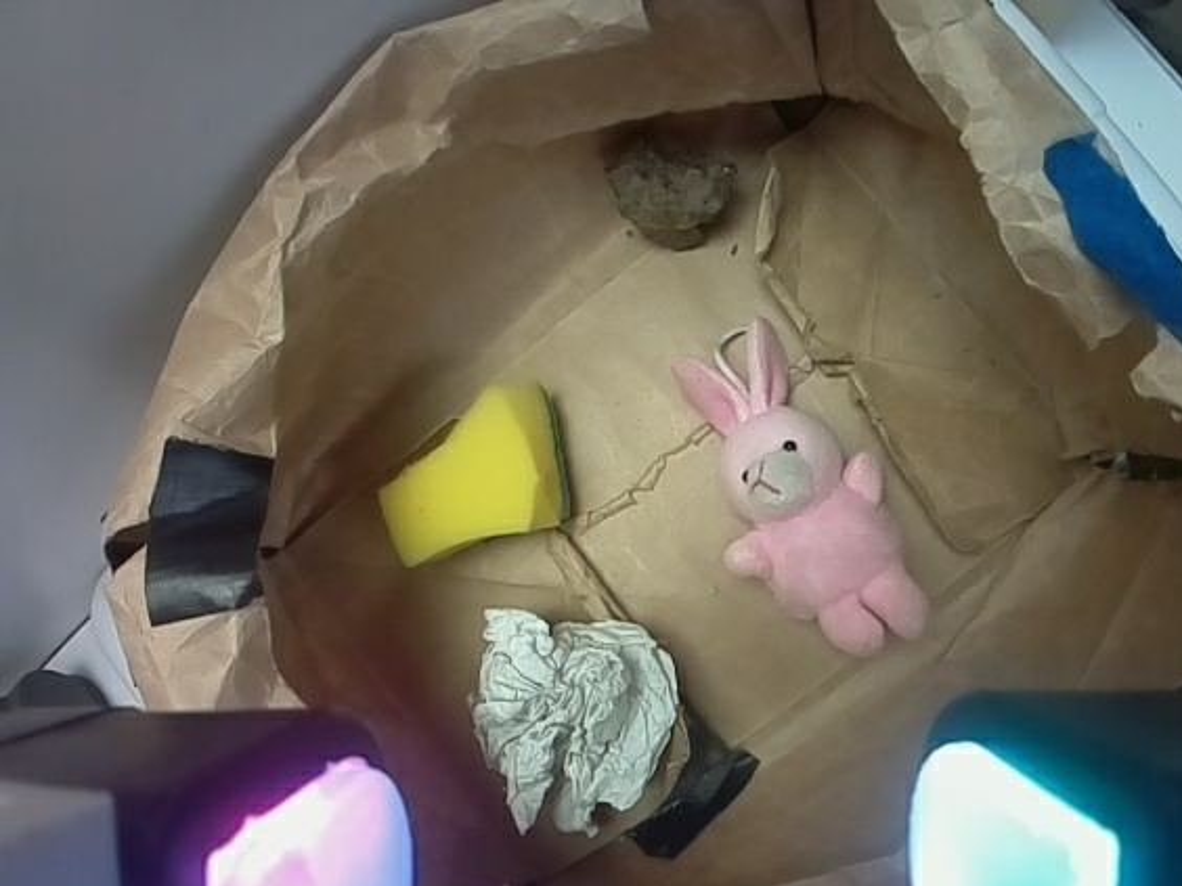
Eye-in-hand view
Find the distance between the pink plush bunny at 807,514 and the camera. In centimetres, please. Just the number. 20.4
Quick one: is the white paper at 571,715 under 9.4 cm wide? yes
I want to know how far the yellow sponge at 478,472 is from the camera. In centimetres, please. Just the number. 20.8
